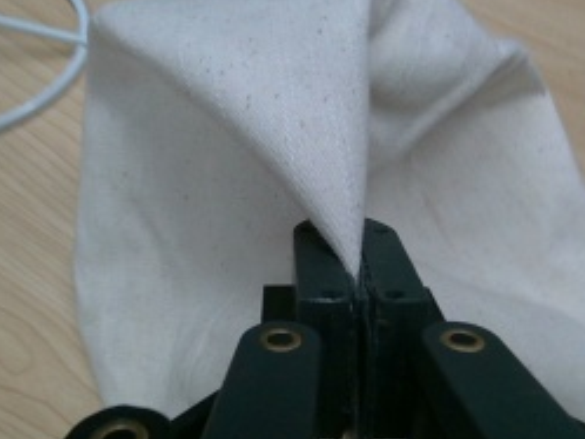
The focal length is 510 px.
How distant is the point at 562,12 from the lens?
0.305 metres

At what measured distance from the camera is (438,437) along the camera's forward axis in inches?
2.65

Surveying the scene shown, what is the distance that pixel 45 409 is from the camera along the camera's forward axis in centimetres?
17.5

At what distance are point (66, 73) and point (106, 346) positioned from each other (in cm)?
14.6

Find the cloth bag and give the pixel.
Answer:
(362, 120)

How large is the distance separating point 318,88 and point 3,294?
0.156 meters

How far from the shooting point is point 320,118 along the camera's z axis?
108mm

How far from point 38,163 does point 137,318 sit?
3.88 inches

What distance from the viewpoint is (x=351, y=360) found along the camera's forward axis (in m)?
0.083

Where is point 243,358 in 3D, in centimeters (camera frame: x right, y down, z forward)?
(-0.6, 1.8, 6.7)

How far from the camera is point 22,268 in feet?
0.665

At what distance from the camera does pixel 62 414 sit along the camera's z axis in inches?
6.88

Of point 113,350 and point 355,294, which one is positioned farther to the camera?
point 113,350

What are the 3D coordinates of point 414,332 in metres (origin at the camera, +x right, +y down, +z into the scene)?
(0.019, 0.018, 0.079)

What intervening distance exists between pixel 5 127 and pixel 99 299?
0.109 m

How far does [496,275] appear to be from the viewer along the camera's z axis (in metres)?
0.192

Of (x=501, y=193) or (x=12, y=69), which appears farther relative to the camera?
(x=12, y=69)
